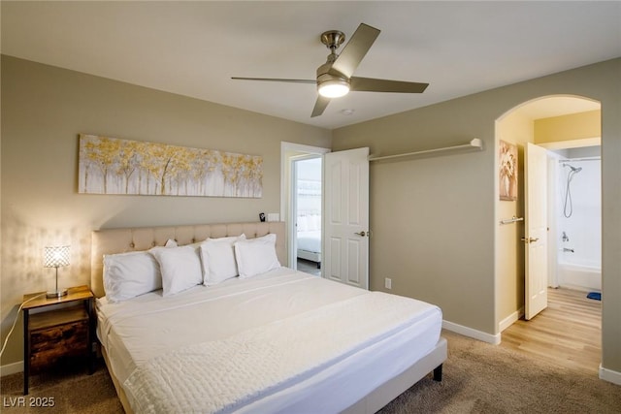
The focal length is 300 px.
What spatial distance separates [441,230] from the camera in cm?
334

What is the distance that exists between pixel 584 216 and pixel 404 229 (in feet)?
12.6

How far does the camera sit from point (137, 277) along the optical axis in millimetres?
2404

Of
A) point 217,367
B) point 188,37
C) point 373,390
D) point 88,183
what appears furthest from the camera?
point 88,183

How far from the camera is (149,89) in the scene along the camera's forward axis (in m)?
2.93

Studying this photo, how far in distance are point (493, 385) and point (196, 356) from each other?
219 centimetres

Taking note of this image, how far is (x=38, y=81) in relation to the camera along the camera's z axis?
2.40 meters

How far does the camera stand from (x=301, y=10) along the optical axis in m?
1.74

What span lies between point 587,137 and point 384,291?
305 centimetres

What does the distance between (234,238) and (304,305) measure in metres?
1.27

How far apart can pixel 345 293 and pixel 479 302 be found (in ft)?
5.11

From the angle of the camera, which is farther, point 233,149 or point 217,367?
point 233,149

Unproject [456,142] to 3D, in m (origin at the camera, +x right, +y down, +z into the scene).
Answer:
(1.59, -0.71, 3.22)

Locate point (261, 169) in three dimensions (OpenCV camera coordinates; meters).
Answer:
(-0.62, -0.48, 3.73)

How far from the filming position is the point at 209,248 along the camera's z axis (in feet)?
9.18

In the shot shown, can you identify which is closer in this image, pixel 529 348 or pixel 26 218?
pixel 26 218

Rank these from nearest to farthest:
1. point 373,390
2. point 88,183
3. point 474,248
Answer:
point 373,390, point 88,183, point 474,248

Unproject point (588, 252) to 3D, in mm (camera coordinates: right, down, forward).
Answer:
(4711, 773, 5020)

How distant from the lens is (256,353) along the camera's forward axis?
4.91 ft

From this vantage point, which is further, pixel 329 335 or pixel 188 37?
pixel 188 37

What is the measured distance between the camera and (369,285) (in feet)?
13.3

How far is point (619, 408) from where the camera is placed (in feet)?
6.57

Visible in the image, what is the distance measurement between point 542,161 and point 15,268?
559cm
